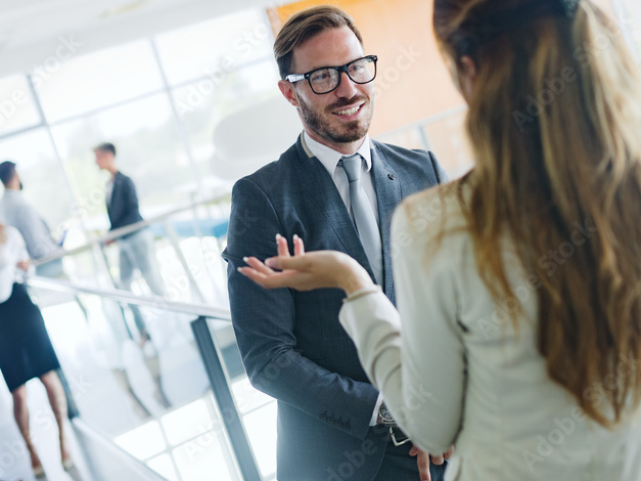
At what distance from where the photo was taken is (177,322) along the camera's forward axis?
324 cm

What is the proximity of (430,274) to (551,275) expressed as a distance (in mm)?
124

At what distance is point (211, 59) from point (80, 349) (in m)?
7.80

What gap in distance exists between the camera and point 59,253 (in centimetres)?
474

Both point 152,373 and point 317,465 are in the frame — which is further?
point 152,373

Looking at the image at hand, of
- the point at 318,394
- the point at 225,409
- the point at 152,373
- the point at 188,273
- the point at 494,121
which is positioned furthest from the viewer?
the point at 188,273

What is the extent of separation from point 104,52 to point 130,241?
553cm

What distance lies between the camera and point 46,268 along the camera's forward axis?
5739 mm

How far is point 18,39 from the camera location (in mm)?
8299

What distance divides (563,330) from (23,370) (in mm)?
3726

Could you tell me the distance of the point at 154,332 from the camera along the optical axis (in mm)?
3680

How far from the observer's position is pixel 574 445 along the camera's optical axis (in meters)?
0.82

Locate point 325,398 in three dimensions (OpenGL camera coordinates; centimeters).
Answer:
(1, -28, -129)

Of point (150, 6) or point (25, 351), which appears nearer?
point (25, 351)

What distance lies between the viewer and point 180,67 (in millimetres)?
10963

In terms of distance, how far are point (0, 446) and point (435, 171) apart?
158 inches

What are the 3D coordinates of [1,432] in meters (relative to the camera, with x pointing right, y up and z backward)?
(-2.17, -1.30, -4.80)

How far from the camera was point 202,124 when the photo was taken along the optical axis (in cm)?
1157

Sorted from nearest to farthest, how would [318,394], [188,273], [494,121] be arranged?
1. [494,121]
2. [318,394]
3. [188,273]

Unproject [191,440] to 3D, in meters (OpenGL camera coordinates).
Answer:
(-0.55, -0.85, -3.04)

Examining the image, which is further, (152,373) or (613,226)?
(152,373)

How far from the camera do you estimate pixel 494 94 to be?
0.74 m

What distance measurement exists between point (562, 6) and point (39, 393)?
575cm
